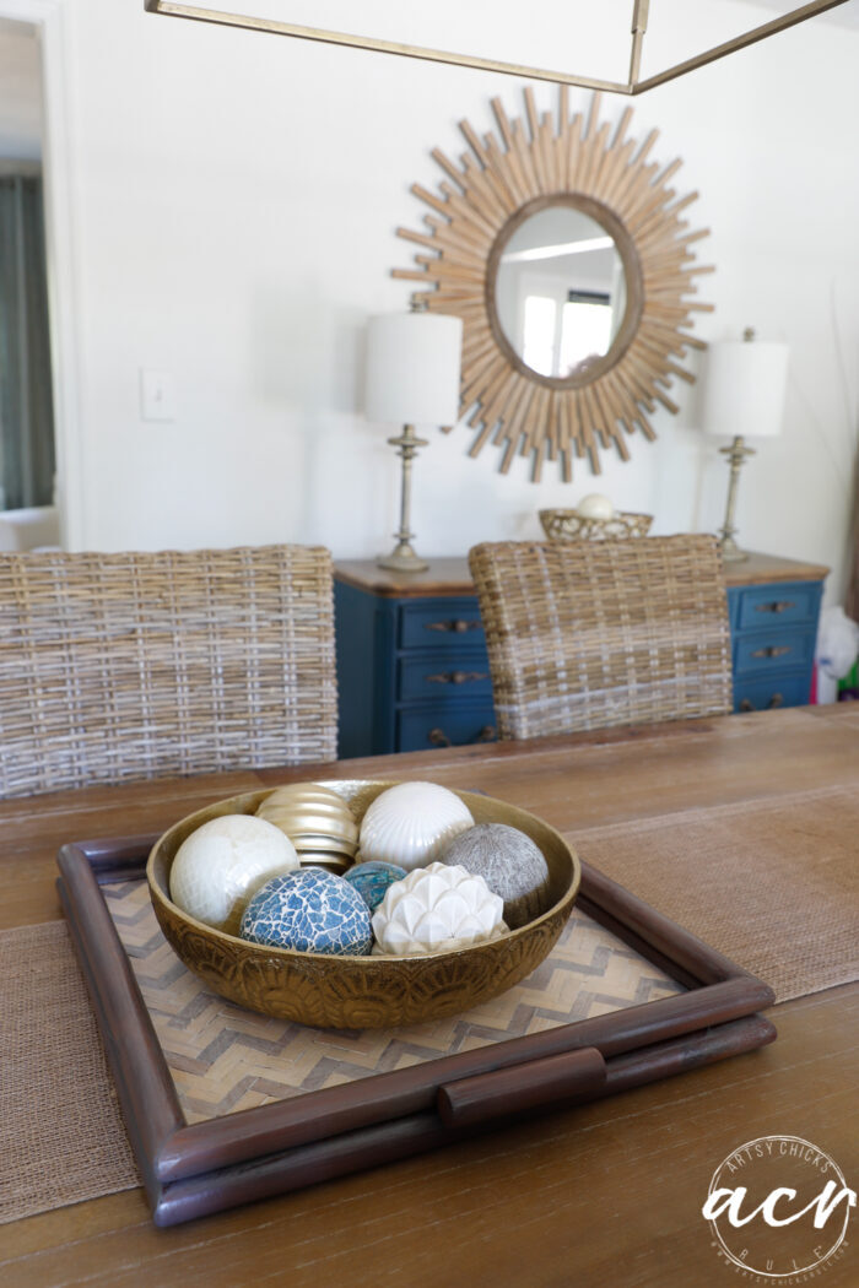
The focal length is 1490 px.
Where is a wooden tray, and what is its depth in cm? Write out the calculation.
Location: (396, 1093)
Endpoints: (113, 1073), (773, 1032)
Span in the image = √((773 - 113)² + (1073 - 1032)²) = 661 px
Actual span ≈ 48.9 cm
Depth = focal length · actual span / span in the image = 1490 · 48.9 / 661 = 110.2 cm
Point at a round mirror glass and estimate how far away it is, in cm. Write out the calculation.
Location: (561, 292)
Endpoints: (558, 204), (562, 380)
Span in the image = √((562 - 558)² + (380 - 204)²) = 176 px
Actual span ≈ 46.4 cm
Depth = focal length · actual span / span in the image = 1490 · 46.4 / 176 = 392.8 cm
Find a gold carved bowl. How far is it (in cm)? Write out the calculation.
Location: (374, 974)
Endpoints: (174, 947), (561, 931)
Span in the image = √((561 - 174)² + (947 - 931)²) = 387 px
Actual span ≈ 29.8 cm
Depth = focal length · actual span / span in the image = 1490 · 29.8 / 387 = 114.7 cm
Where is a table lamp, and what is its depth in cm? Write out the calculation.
Location: (411, 396)
Endpoints: (404, 569), (416, 312)
Span in the image = √((416 - 404)² + (569 - 312)²) = 257 px
Actual span ≈ 57.6 cm
Depth = focal length · actual span / span in the image = 1490 · 57.6 / 257 = 333.9 cm
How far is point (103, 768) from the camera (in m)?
1.829
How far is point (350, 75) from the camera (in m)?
3.475
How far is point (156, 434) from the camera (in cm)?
343.5
